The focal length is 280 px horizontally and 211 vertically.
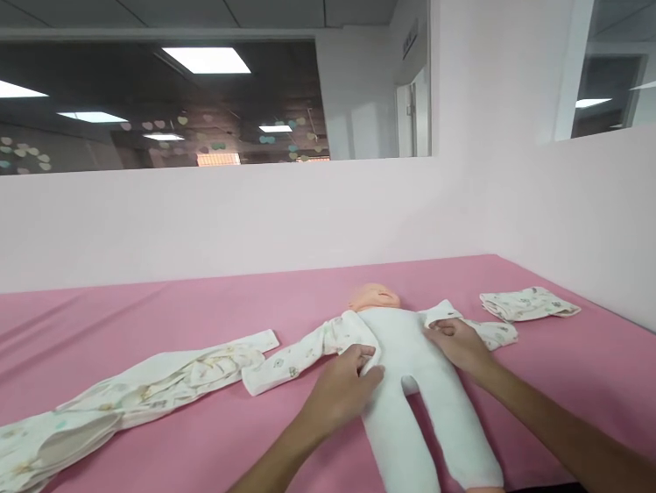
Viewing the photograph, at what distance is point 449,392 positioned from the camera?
34.2cm

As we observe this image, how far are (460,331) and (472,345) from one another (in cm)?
3.7

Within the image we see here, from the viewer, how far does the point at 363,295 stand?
0.59 metres

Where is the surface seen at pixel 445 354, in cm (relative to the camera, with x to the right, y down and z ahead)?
(16.9, 20.3, 38.3)

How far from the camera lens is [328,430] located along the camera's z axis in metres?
0.28

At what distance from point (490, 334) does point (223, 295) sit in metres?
0.76

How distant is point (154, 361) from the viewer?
21.16 inches

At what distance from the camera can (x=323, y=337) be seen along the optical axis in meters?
0.51

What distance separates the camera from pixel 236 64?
2.34 metres

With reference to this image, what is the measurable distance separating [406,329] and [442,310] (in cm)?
9.0

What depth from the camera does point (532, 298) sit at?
1.923ft

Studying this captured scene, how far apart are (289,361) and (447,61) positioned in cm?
107.9

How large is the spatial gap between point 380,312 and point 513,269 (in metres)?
0.60

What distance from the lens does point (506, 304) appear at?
580 mm

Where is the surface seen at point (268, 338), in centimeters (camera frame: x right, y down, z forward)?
(-11.9, 25.5, 61.4)

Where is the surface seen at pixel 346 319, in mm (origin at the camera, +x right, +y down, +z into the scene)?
(37, 173, 506)

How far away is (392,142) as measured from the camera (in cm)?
201.7
